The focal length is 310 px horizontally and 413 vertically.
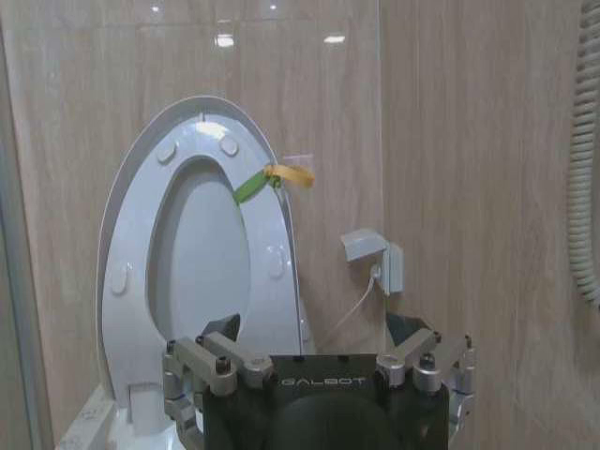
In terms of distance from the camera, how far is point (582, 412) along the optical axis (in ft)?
1.097

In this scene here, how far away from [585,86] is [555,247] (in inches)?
5.52

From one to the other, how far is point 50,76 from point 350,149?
2.825 ft

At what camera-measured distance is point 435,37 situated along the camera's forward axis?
0.596 m

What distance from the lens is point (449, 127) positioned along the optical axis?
1.854 ft

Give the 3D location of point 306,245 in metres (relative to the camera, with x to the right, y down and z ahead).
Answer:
(0.011, 0.033, 0.946)

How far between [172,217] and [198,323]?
0.174 metres

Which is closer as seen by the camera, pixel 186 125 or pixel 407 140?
pixel 186 125

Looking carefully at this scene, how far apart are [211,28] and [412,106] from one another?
1.894ft

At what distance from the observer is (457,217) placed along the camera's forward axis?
0.554 meters

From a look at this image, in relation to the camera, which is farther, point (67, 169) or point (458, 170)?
point (67, 169)

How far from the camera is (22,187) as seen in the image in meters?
0.863

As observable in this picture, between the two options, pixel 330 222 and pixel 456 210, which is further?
pixel 330 222

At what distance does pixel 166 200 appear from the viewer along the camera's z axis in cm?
61.2

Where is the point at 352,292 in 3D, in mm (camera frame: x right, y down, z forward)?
(157, 145, 961)

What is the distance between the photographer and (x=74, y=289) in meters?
0.885

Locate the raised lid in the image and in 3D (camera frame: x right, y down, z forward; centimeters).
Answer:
(197, 254), at (-22.0, 3.7, 63.5)

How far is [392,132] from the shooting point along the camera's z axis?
2.756 ft
